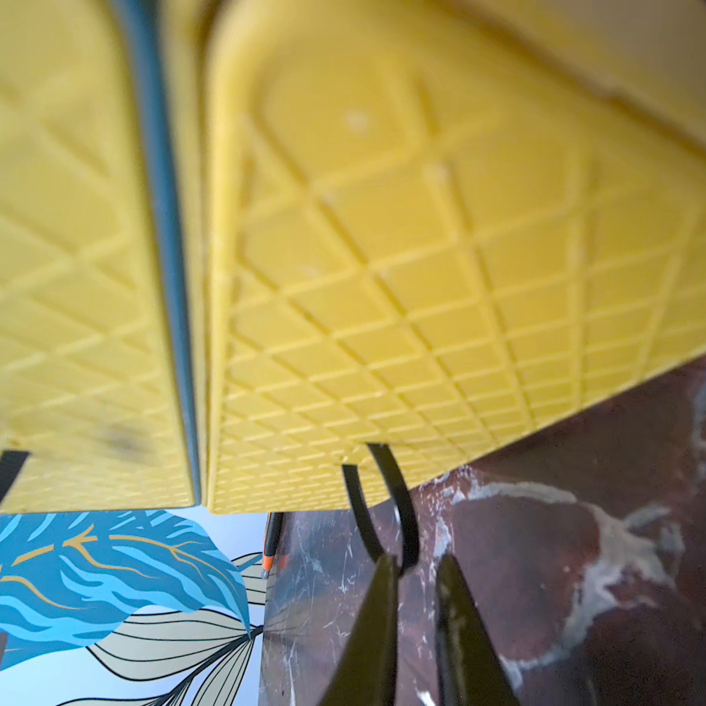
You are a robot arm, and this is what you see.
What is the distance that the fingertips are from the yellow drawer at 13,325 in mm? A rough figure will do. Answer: About 86mm from the yellow drawer at 13,325.
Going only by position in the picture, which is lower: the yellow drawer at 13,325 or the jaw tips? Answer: The jaw tips are lower in the picture.
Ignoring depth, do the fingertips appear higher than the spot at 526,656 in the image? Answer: Yes.
